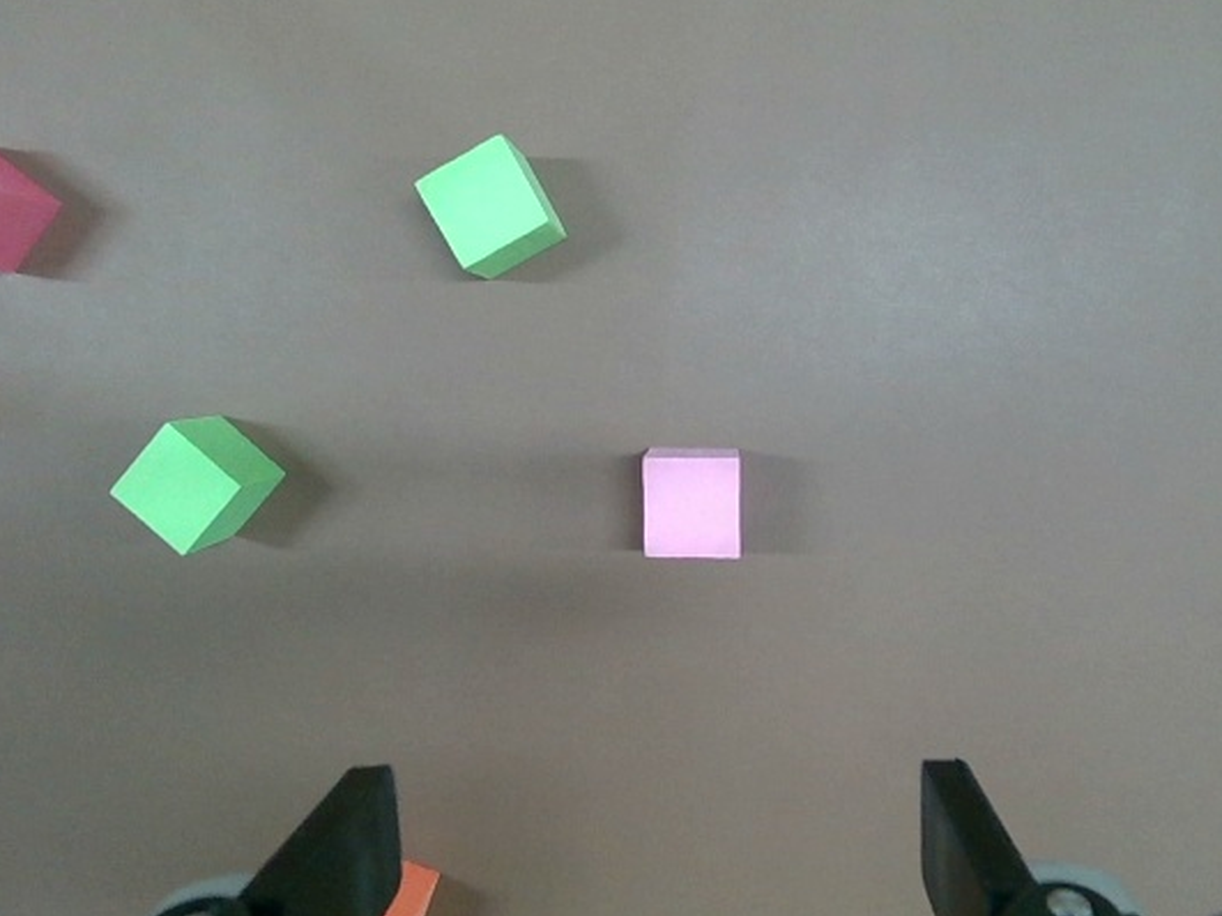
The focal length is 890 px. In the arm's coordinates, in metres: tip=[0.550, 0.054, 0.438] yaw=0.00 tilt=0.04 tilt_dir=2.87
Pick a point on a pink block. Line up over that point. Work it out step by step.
Pink block: at (693, 486)
Spot straight below the gripper: (723, 482)
Error right in the image ≈ -0.018 m
Error up in the image ≈ -0.003 m
Image right, in the arm's axes = (cos(yaw), sin(yaw)) = (cos(0.00), sin(0.00)) = (1.000, 0.000)
Image up, in the arm's axes = (-sin(yaw), cos(yaw)) = (0.000, 1.000)
Move = error right * image right + error up * image up = -0.018 * (1.000, 0.000) + (-0.003) * (0.000, 1.000) = (-0.018, -0.003) m
Goal = tip + move = (0.550, 0.054) + (-0.018, -0.003) = (0.532, 0.051) m
Distance to move = sqrt((-0.018)^2 + (-0.003)^2) = 0.018 m
Lined up before the move (within 0.02 m)? 0.018 < 0.02, so yes
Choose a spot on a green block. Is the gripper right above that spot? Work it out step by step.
Green block: at (489, 203)
Spot straight below the gripper: (723, 482)
Error right in the image ≈ -0.139 m
Error up in the image ≈ 0.169 m
Image right, in the arm's axes = (cos(yaw), sin(yaw)) = (cos(0.00), sin(0.00)) = (1.000, 0.000)
Image up, in the arm's axes = (-sin(yaw), cos(yaw)) = (0.000, 1.000)
Move = error right * image right + error up * image up = -0.139 * (1.000, 0.000) + 0.169 * (0.000, 1.000) = (-0.139, 0.169) m
Goal = tip + move = (0.550, 0.054) + (-0.139, 0.169) = (0.411, 0.223) m
Distance to move = sqrt((-0.139)^2 + 0.169^2) = 0.219 m
Lined up (within 0.02 m)? 0.219 >= 0.02, so no
